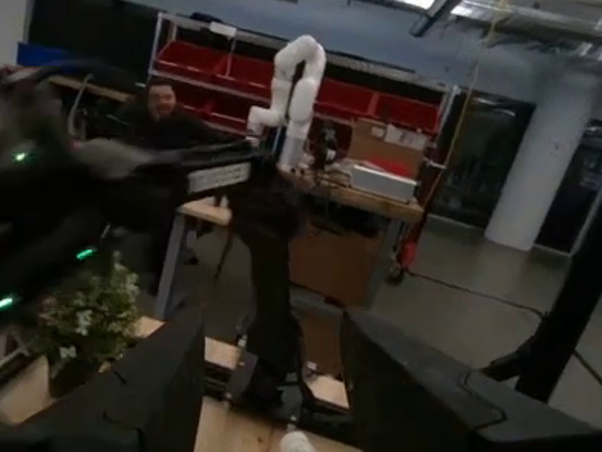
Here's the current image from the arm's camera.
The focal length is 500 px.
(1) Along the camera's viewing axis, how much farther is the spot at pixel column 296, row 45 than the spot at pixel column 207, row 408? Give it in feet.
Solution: ~5.5 feet.
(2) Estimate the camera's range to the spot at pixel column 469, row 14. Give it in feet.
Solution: ~18.1 feet.
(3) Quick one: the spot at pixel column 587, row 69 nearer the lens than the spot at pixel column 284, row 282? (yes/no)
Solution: No.
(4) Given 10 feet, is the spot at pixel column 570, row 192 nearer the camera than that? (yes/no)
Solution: No.
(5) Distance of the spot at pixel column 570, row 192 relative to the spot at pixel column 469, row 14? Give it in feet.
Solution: ~7.6 feet.
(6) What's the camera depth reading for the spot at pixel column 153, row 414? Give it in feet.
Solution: ~0.2 feet.
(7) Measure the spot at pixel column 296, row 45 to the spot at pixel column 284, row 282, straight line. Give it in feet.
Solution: ~6.6 feet.
